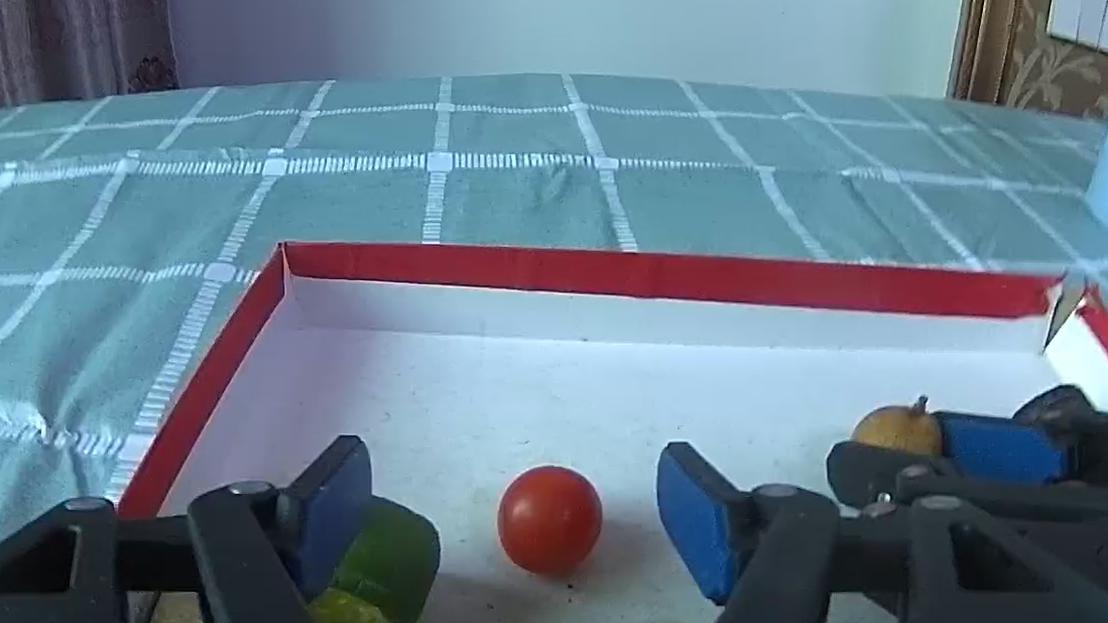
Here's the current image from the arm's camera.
How far away does the red cherry tomato sit from the point where this was shot in cm? Leave out the unit. Answer: 17.5
how wide would u say the red cherry tomato is
In cm, please. Leave out the unit. Answer: 2.5
